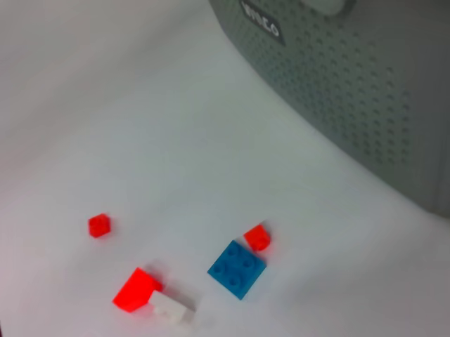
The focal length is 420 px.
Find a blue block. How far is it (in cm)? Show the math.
Location: (236, 269)
Opposite edges: (221, 255), (254, 282)
Span in the image = √((254 - 221)² + (282 - 255)²) = 43 px
True span ≈ 3.2 cm
Depth = focal length × true span / span in the image = 420 × 3.2 / 43 = 31.3 cm
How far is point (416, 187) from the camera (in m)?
0.264
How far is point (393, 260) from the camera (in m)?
0.285
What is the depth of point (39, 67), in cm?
54.7
